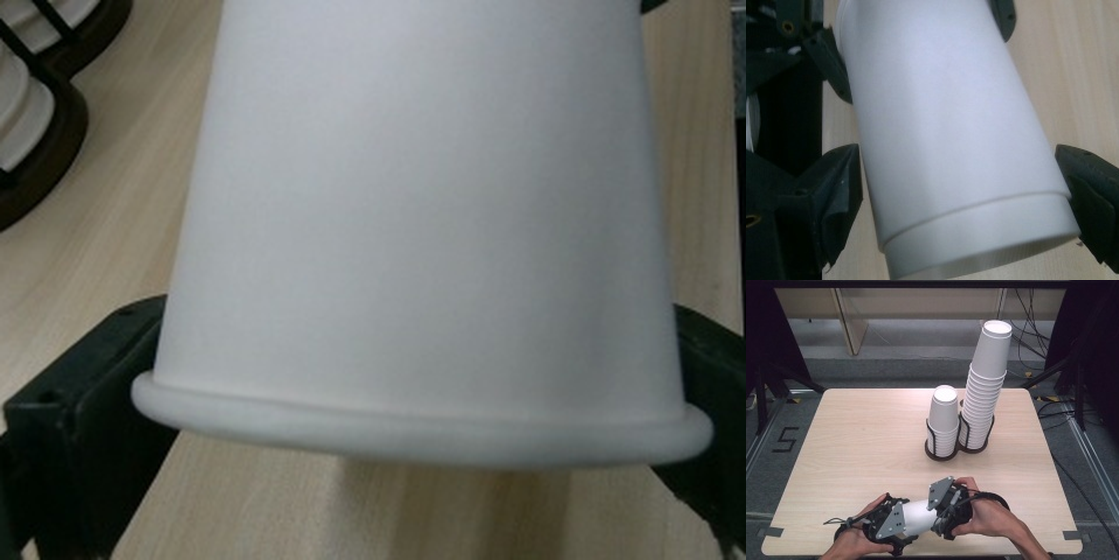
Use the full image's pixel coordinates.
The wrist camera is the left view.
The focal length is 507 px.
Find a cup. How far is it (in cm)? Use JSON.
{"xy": [420, 245], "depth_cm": 5.4}
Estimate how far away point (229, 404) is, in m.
0.056
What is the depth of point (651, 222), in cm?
6.2
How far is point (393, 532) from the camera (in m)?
0.123
